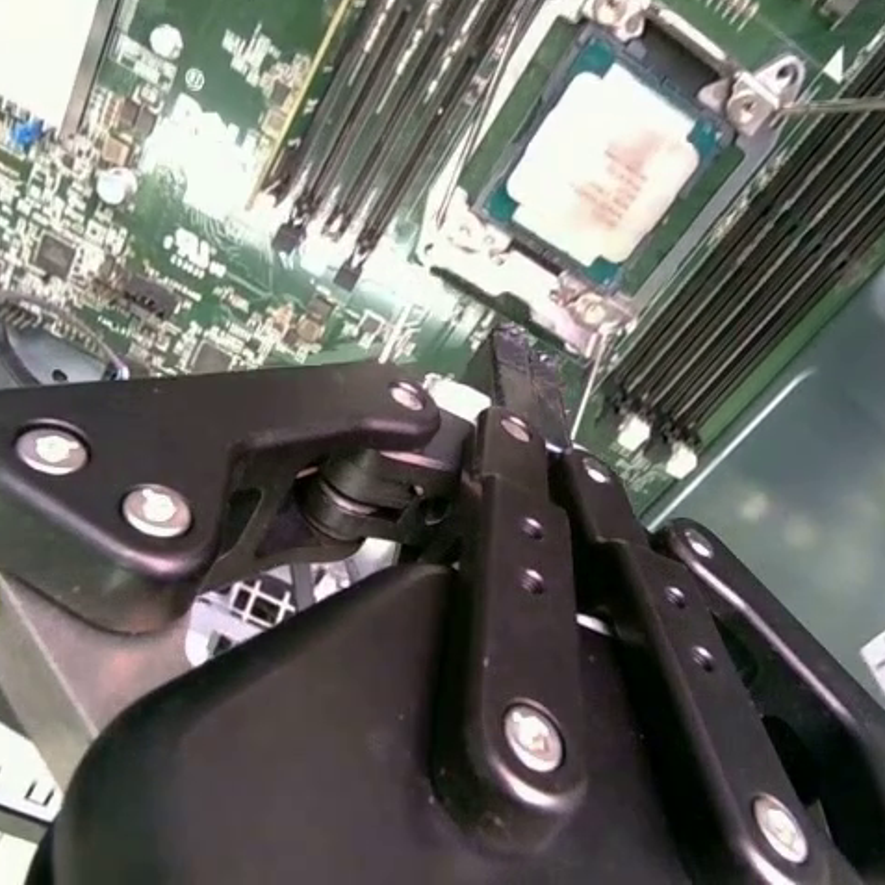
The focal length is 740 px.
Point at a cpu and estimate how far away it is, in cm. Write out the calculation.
Location: (613, 158)
Edge pixels: (547, 243), (657, 94)
Size in pixels = √((657 - 547)² + (243 - 94)²) = 185 px
Physical size ≈ 4.9 cm
Distance from the camera = focal length × physical size / size in pixels = 740 × 4.9 / 185 = 19.6 cm
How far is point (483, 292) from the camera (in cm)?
23.3
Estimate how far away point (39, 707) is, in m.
0.066
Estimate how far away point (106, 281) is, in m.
0.239
